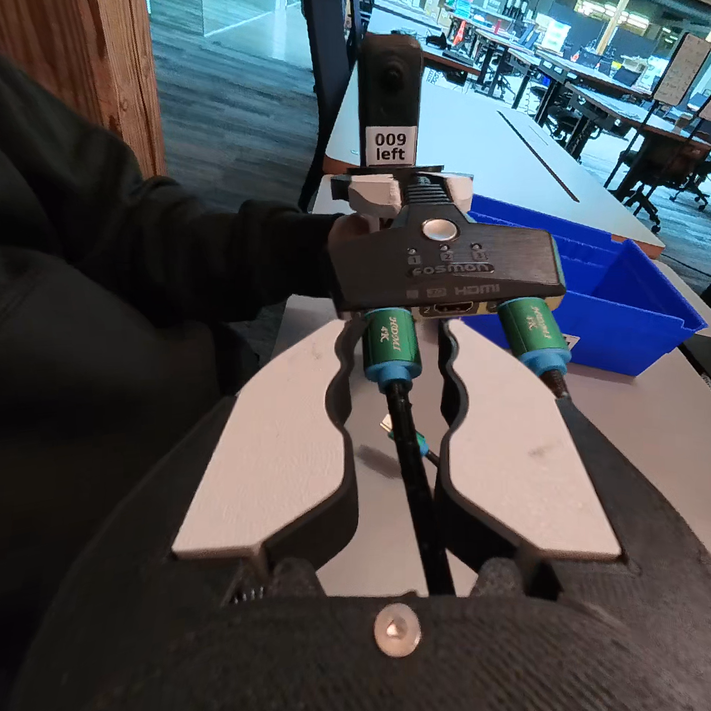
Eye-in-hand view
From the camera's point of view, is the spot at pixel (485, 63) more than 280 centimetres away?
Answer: yes
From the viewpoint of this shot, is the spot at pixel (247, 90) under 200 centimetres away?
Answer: no
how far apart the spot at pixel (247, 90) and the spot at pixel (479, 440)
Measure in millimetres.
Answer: 4293 millimetres
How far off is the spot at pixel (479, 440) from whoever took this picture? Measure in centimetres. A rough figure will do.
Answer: 8 centimetres, roughly.
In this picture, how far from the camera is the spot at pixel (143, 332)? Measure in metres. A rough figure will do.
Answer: That's 0.31 metres.
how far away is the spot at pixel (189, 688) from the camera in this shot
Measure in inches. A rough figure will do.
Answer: Looks like 2 inches.
